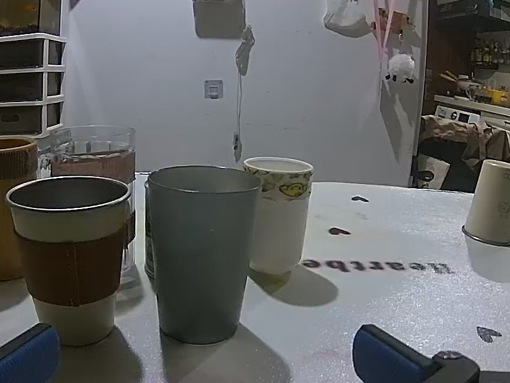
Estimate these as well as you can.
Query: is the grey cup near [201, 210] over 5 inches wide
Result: no
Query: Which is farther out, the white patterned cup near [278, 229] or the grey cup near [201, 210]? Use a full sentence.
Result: Of the white patterned cup near [278, 229] and the grey cup near [201, 210], the one sitting further away is the white patterned cup.
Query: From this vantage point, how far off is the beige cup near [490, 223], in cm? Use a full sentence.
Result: The beige cup near [490, 223] is at a depth of 50.2 centimetres.
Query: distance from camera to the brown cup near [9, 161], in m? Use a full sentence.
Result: From where the picture was taken, the brown cup near [9, 161] is about 0.337 metres away.
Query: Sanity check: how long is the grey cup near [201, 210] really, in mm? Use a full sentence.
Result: In real life, the grey cup near [201, 210] is about 125 millimetres long.
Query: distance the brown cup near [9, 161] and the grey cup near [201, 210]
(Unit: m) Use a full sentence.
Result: distance from the brown cup near [9, 161] to the grey cup near [201, 210] is roughly 0.178 metres
